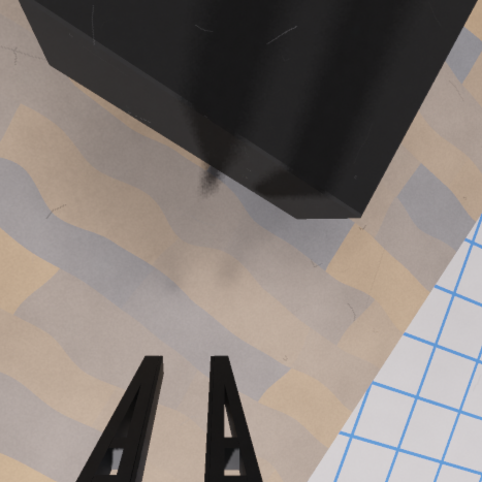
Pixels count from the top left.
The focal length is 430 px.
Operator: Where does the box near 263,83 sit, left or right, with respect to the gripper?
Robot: Right
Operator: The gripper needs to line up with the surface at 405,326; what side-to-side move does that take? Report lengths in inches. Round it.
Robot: Right by 3 in
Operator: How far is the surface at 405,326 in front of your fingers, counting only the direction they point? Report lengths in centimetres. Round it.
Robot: 5 cm
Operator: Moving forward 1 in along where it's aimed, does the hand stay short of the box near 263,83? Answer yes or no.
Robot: No
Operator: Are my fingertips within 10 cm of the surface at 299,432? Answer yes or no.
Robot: Yes
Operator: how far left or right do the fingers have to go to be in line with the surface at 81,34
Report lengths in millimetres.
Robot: Left by 21 mm
